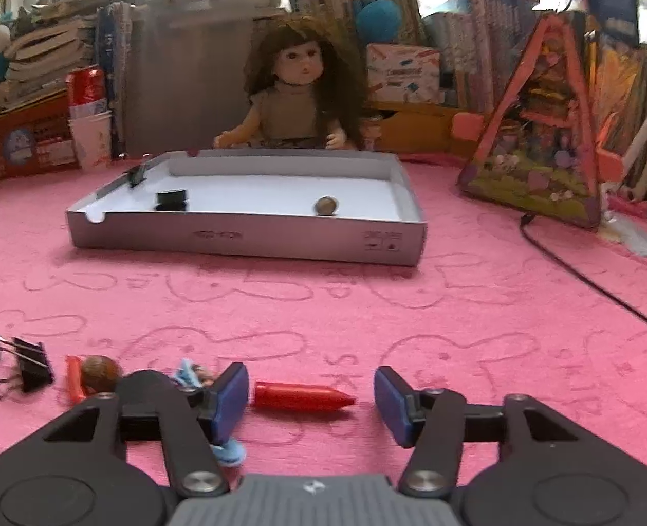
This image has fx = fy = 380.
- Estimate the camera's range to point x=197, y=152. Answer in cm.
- Approx. 48.2 centimeters
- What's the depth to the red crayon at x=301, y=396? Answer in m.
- Approx. 0.160 meters
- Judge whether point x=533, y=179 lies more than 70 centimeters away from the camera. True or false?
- False
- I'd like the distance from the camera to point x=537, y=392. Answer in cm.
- Approx. 17.1 centimeters
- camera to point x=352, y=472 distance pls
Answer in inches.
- Approx. 5.4 inches
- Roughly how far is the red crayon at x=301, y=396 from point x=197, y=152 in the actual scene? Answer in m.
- Approx. 0.415 meters
